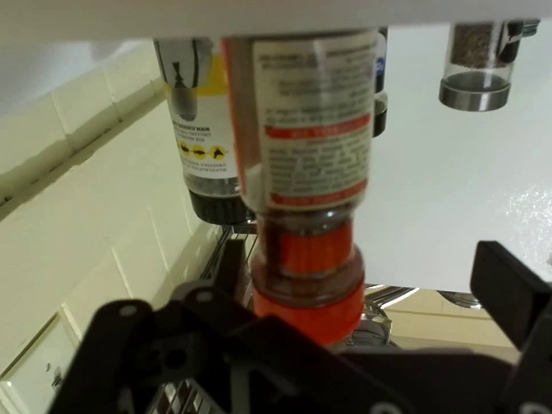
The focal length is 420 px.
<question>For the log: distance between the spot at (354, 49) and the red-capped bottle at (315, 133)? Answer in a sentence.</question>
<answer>The distance separating the spot at (354, 49) and the red-capped bottle at (315, 133) is roughly 0.9 inches.</answer>
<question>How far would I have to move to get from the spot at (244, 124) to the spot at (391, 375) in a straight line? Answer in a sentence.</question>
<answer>Measured in 3D, the distance from the spot at (244, 124) to the spot at (391, 375) is 2.8 inches.</answer>
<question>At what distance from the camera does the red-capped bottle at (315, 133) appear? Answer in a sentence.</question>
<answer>The red-capped bottle at (315, 133) sits 4.3 inches from the camera.</answer>
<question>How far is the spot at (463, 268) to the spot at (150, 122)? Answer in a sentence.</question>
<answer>The actual distance between the spot at (463, 268) and the spot at (150, 122) is close to 29.0 inches.</answer>
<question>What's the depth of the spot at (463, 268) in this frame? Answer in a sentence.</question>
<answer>The spot at (463, 268) lies at roughly 35.9 inches from the camera.</answer>
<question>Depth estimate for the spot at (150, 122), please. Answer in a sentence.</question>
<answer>The distance between the camera and the spot at (150, 122) comes out to 18.8 inches.</answer>
